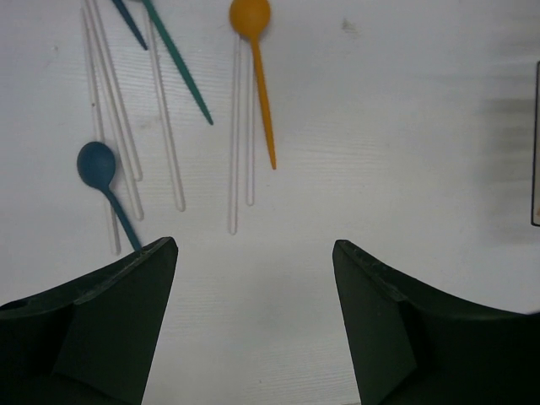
Q1. How far is the point at (511, 205) away from the point at (431, 243), in metres? Format: JSON
A1. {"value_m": 0.12}

Q2. Can you tell me whether the point at (148, 26) or the point at (386, 200) is closer to the camera? Format: JSON
A2. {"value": "point at (148, 26)"}

Q3. Who's farther from the camera here, the point at (431, 243) or the point at (45, 51)? Format: JSON
A3. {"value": "point at (431, 243)"}

Q4. Is the point at (511, 205) in excess of 0.8 metres from the lens? Format: JSON
A4. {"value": false}

Q5. From this vantage point, how far off is the point at (78, 90), in metres? Format: JSON
A5. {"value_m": 0.31}

